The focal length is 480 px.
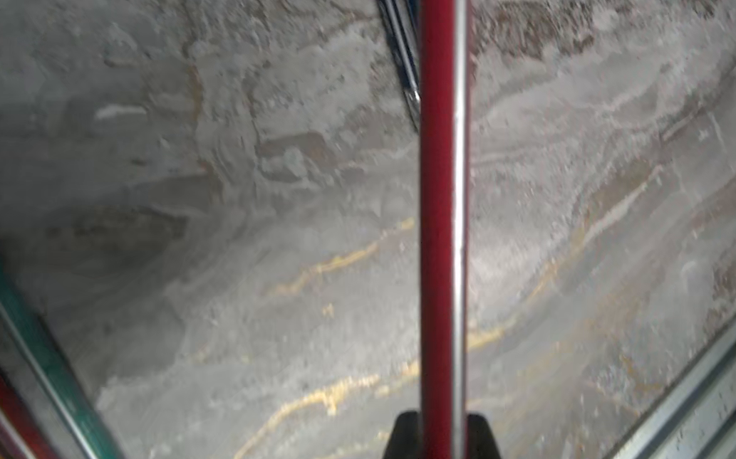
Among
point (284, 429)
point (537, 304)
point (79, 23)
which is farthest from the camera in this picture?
point (537, 304)

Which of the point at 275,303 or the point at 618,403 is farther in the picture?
the point at 618,403

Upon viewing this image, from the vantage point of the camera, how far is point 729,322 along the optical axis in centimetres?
25.1

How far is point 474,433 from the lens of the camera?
0.087 metres

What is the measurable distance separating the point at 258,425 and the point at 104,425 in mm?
49

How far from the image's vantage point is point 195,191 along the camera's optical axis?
0.184 metres

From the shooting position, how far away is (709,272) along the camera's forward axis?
24.4 cm

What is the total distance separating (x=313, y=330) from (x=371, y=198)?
0.175ft

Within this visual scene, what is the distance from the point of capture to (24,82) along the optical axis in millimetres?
171

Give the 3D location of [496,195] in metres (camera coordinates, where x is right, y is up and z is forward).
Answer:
(0.059, 0.015, 0.211)

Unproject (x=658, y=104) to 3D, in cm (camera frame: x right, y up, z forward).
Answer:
(15.6, 6.2, 22.9)

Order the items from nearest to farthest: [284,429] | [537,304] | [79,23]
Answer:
[79,23]
[284,429]
[537,304]

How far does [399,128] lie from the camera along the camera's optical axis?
19.9 centimetres

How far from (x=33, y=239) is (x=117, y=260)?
2.4cm

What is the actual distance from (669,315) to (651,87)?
0.379 feet

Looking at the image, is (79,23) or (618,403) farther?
(618,403)

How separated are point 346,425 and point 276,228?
0.079 metres

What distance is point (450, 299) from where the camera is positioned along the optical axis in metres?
0.076

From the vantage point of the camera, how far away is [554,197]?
0.218 metres

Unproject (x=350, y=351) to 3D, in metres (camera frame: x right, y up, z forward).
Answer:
(-0.005, -0.045, 0.202)

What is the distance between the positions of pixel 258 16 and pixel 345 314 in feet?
0.372

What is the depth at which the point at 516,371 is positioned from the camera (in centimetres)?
22.0

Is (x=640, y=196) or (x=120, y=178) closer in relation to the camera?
(x=120, y=178)
